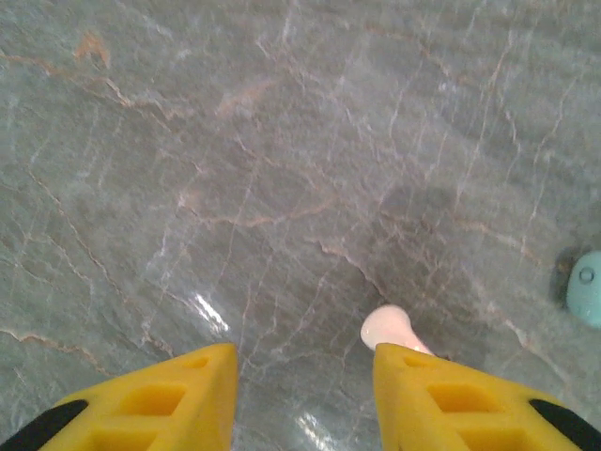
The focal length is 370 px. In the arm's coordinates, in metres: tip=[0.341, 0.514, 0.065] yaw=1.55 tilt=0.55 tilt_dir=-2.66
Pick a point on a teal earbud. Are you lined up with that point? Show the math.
Teal earbud: at (585, 277)
Where the gripper would land: (336, 324)
Error right in the image ≈ 0.073 m
Error up in the image ≈ 0.020 m
Image right, in the arm's axes = (cos(yaw), sin(yaw)) = (cos(1.55), sin(1.55)) = (0.021, 1.000)
Image up, in the arm's axes = (-sin(yaw), cos(yaw)) = (-1.000, 0.021)
Move = error right * image right + error up * image up = 0.073 * (0.021, 1.000) + 0.020 * (-1.000, 0.021) = (-0.018, 0.073) m
New position = tip + move = (0.341, 0.514) + (-0.018, 0.073) = (0.323, 0.587) m
Distance to move = sqrt((-0.018)^2 + 0.073^2) = 0.075 m
Lined up (within 0.02 m)? 0.075 >= 0.02, so no
